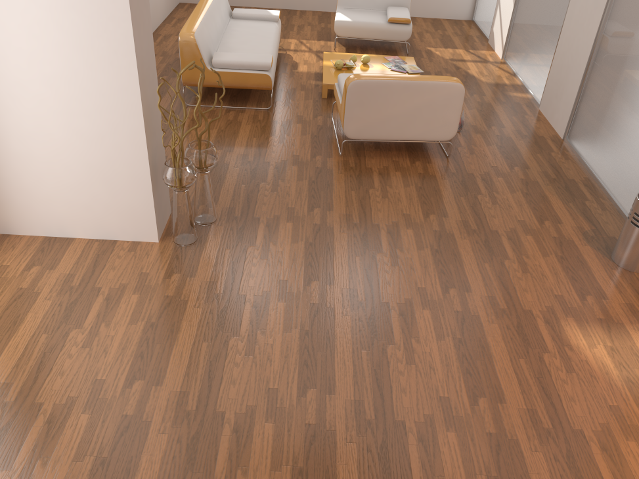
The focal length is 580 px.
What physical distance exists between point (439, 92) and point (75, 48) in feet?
8.55

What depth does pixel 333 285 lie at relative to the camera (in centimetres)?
335

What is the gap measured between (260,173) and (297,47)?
3185mm

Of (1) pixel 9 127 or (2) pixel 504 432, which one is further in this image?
(1) pixel 9 127

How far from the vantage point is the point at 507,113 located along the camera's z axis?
5.66 metres

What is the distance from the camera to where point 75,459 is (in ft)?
7.71

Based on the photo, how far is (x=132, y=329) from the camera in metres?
2.97

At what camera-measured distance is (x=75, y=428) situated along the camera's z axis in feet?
8.10

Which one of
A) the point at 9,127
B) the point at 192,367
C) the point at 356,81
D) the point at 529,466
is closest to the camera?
the point at 529,466

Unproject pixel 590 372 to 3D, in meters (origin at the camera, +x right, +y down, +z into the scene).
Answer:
(1.35, 0.66, 2.91)

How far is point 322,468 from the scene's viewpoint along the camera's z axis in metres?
2.39

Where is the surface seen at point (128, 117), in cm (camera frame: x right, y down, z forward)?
(-103, -66, 313)

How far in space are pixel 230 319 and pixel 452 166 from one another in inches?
95.9

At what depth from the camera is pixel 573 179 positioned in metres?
4.60

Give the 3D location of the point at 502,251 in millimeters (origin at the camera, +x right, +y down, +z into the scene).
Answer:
(1167, 78, 3731)

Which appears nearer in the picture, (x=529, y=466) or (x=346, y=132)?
(x=529, y=466)

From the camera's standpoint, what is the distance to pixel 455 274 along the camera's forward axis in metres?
3.50

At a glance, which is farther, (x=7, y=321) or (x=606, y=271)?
(x=606, y=271)

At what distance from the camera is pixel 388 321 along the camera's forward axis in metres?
3.13

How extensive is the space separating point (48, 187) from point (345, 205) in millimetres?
1893

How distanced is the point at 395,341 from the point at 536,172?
7.83 feet

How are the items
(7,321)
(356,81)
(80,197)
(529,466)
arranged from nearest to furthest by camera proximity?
(529,466)
(7,321)
(80,197)
(356,81)

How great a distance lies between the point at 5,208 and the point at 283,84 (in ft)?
10.6
